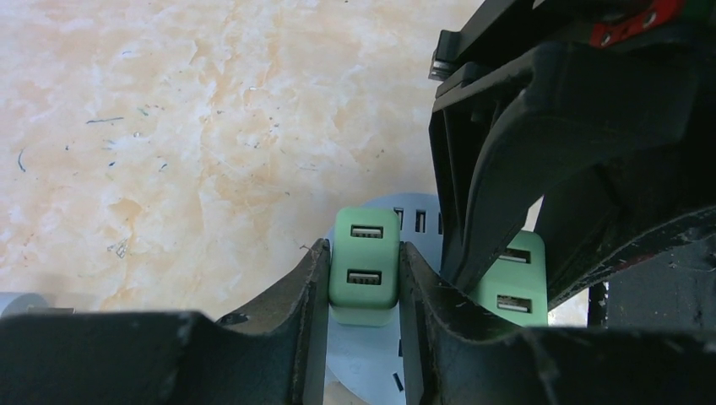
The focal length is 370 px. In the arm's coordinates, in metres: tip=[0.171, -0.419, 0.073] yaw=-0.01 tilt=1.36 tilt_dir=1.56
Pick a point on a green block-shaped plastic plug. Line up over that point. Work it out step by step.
Green block-shaped plastic plug: at (366, 229)
Going straight down, the gripper lands at: (363, 249)
Error right in the picture ~ 0.001 m
Error up in the picture ~ 0.003 m
Picture right, in the arm's axes = (cos(yaw), sin(yaw)) = (cos(-0.01), sin(-0.01)) = (1.000, -0.010)
Picture up, in the arm's axes = (-sin(yaw), cos(yaw)) = (0.010, 1.000)
Move = error right * picture right + error up * picture up = 0.001 * (1.000, -0.010) + 0.003 * (0.010, 1.000) = (0.001, 0.003) m
Target = tip + move = (0.171, -0.419) + (0.001, 0.003) = (0.172, -0.416) m
Distance to move = sqrt(0.001**2 + 0.003**2) = 0.003 m
Already lined up (within 0.02 m)? 0.003 < 0.02, so yes
